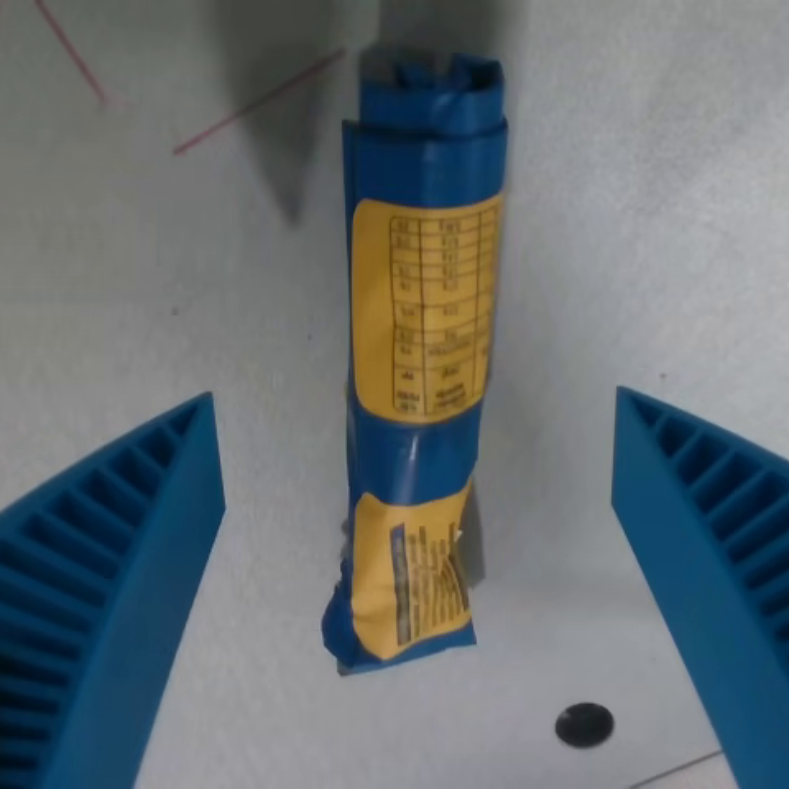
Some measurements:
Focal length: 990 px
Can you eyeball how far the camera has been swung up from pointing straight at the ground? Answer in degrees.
26
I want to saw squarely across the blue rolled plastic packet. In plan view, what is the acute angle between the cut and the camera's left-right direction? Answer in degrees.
2
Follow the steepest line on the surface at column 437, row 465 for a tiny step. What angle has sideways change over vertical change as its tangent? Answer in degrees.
71
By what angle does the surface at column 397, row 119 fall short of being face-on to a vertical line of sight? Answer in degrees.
37
